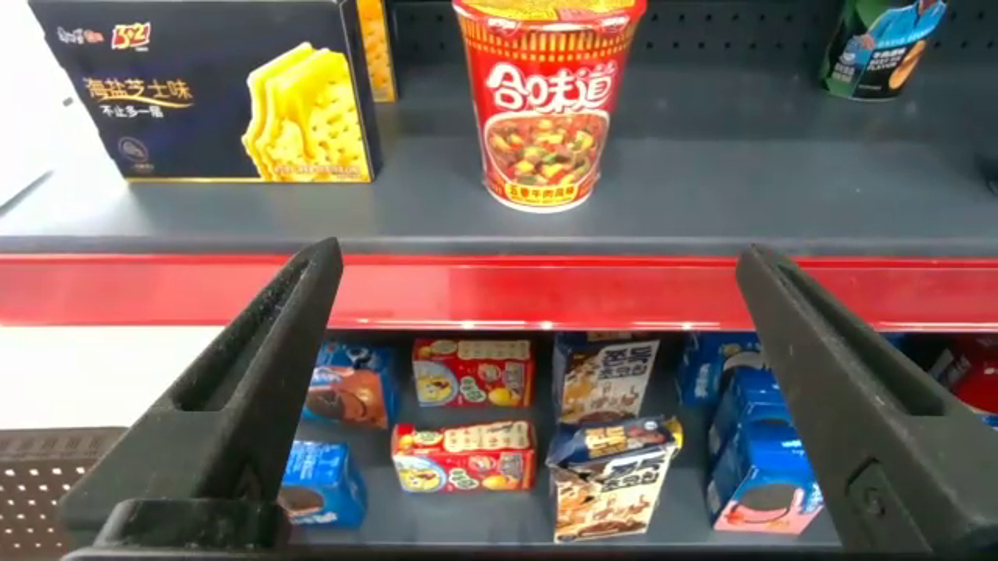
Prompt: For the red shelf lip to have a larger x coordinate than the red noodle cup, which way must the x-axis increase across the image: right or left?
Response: left

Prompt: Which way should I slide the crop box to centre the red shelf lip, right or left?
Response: left

